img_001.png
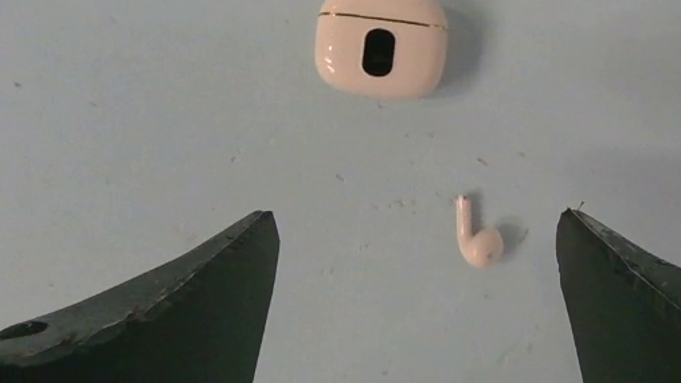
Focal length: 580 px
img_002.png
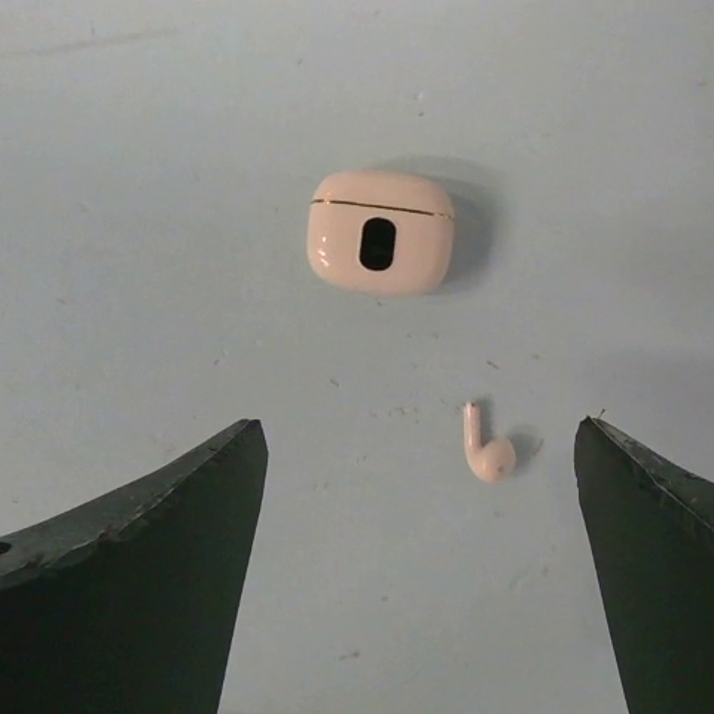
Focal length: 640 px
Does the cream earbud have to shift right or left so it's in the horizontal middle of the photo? left
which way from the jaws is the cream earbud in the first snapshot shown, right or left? right
